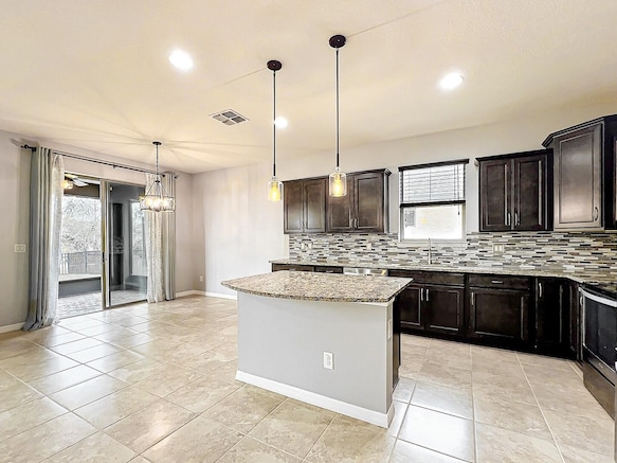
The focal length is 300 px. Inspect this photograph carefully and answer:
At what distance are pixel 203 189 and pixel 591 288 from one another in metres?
6.54

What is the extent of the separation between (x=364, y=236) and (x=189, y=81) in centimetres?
321

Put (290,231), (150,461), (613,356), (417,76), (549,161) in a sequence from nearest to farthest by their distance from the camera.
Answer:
(150,461) → (613,356) → (417,76) → (549,161) → (290,231)

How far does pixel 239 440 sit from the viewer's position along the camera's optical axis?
190cm

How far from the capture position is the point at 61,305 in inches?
223

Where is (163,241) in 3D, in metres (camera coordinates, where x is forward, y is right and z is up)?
(6.08, -2.98, -0.20)

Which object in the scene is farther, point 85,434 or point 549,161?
point 549,161

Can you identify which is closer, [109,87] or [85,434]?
[85,434]

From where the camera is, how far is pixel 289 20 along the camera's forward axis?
6.79ft

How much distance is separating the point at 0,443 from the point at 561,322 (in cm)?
481

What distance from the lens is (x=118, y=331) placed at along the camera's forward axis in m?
4.12

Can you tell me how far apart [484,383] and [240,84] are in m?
3.58

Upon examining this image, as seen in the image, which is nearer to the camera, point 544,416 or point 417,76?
point 544,416

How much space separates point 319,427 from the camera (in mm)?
2017

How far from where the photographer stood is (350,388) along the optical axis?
7.07 ft

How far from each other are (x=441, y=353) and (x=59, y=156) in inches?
238

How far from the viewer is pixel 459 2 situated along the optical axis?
6.32ft

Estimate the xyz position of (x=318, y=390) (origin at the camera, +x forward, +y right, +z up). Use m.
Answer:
(2.30, 0.08, -1.25)

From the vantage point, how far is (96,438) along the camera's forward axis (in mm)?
1921

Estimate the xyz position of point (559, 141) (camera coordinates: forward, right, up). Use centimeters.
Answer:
(321, 271, 97)

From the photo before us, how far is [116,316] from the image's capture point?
16.1 feet

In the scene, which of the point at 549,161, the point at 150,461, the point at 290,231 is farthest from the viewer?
the point at 290,231

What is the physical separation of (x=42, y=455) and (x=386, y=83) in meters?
3.83
